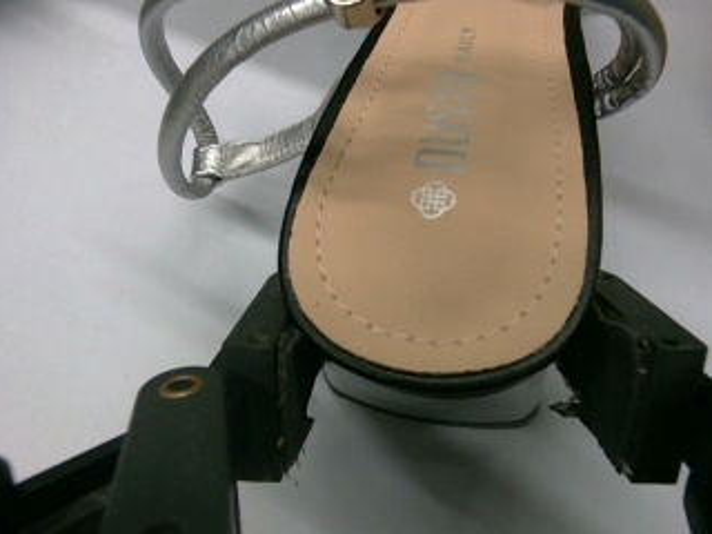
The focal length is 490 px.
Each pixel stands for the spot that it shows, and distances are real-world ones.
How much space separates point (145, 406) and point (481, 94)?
0.239 feet

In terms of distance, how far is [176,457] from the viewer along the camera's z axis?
0.052m

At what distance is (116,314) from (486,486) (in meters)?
0.103

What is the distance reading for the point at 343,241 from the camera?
0.075m

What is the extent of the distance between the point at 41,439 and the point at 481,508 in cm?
10.3

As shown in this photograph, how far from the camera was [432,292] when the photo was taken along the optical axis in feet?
0.227

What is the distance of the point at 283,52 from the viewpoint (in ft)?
0.574

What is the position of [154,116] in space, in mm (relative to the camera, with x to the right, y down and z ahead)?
(-66, -50, 165)

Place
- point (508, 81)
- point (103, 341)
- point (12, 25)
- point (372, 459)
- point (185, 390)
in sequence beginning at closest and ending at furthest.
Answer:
point (185, 390) → point (508, 81) → point (372, 459) → point (103, 341) → point (12, 25)

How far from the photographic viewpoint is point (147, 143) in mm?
161

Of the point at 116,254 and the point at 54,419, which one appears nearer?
the point at 54,419

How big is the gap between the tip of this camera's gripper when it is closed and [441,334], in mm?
46

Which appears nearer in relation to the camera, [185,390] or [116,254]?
[185,390]

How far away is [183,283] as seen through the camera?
0.135 m

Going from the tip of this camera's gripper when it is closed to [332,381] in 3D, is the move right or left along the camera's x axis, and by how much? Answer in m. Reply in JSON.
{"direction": "left", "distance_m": 0.023}

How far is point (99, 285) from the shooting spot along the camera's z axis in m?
0.138

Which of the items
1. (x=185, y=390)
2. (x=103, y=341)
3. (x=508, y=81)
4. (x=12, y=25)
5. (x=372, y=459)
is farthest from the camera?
(x=12, y=25)

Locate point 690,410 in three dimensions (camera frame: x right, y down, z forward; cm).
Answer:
(4.6, 2.0, 6.2)

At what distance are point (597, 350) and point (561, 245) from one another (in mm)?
18

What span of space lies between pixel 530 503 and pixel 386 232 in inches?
2.80

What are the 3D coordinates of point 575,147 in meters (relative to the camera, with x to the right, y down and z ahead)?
(0.037, -0.020, 0.078)

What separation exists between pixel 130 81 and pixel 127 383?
4.30 inches

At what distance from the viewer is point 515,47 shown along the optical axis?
3.59 inches

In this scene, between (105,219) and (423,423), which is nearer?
(423,423)

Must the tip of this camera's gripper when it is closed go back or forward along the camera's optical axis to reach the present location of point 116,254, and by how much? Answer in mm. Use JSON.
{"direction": "forward", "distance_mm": 31}

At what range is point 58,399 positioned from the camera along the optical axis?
0.124m

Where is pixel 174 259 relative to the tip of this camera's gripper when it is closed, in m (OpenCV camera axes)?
(-0.068, -0.009, 0.028)
